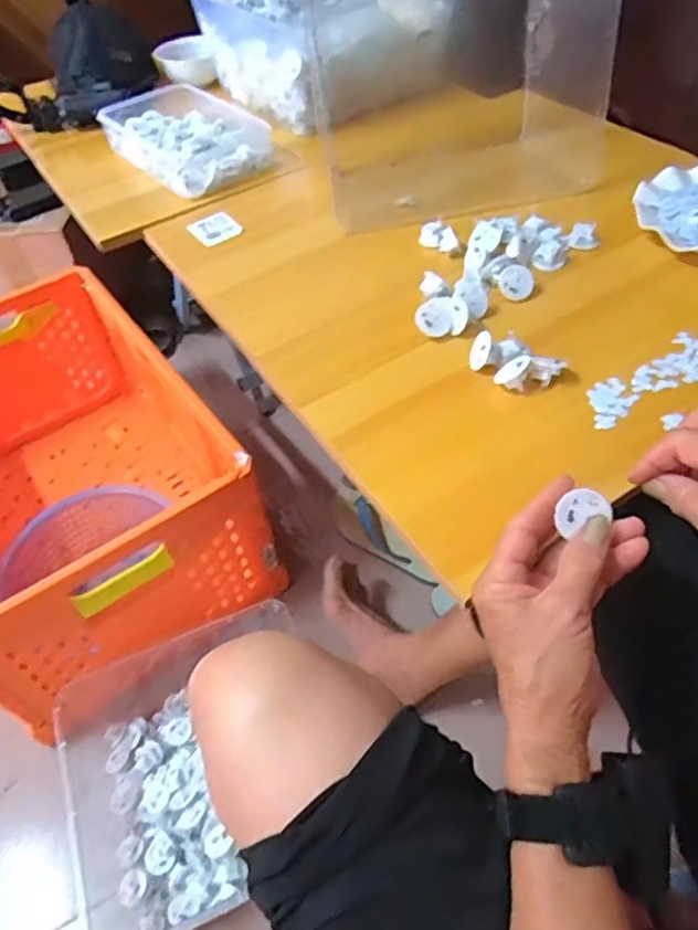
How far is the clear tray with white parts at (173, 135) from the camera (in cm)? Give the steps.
Edge pixels: (119, 102), (249, 176)
Real size ≈ 20.1 cm
Size in pixels = √((249 - 119)² + (176 - 102)²) = 150 px
Focal length ≈ 630 px
Distance from the camera = focal length · real size / size in pixels = 630 · 20.1 / 150 = 84.4 cm
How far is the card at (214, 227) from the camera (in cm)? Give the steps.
Edge pixels: (195, 238), (236, 221)
Real size ≈ 5.3 cm
Size in pixels = √((236 - 195)² + (238 - 221)²) = 44 px
Distance from the camera = focal length · real size / size in pixels = 630 · 5.3 / 44 = 75.9 cm
